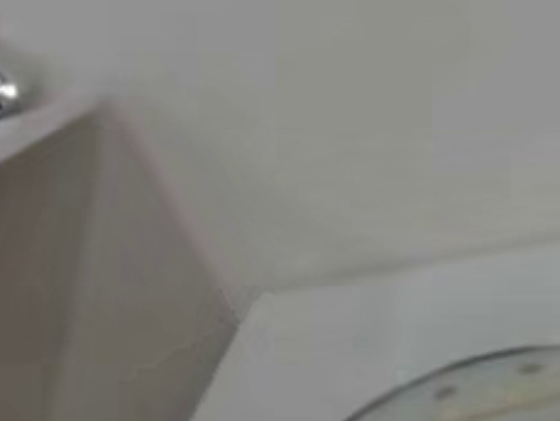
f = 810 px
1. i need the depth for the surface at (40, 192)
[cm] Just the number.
74.2
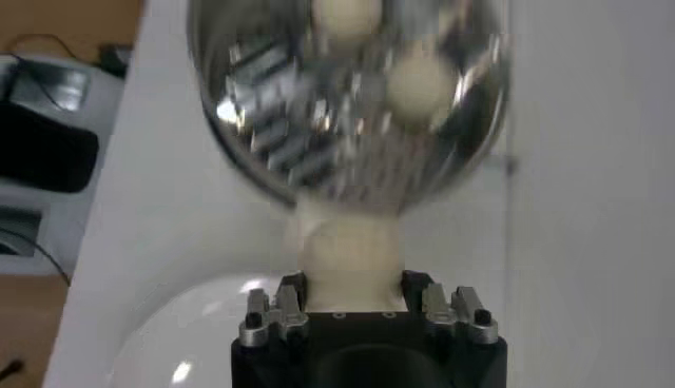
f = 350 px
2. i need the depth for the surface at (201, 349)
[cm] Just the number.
42.6
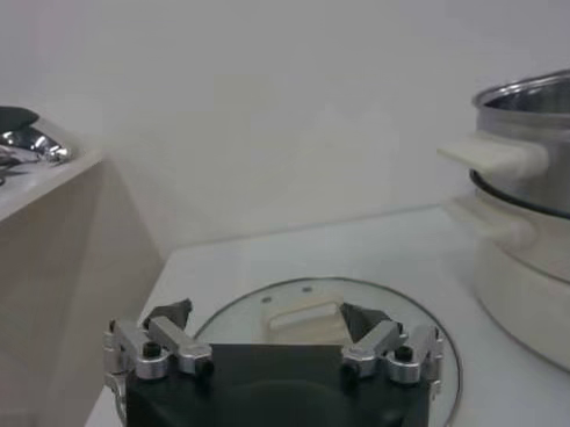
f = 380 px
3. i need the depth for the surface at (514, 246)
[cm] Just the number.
33.5
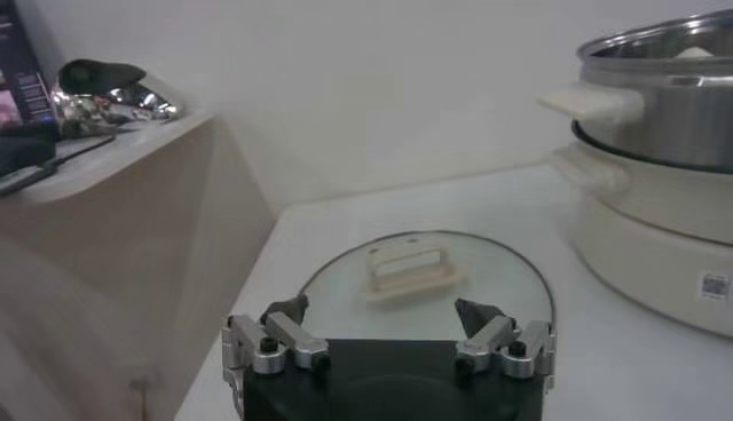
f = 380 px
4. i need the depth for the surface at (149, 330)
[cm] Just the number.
89.0
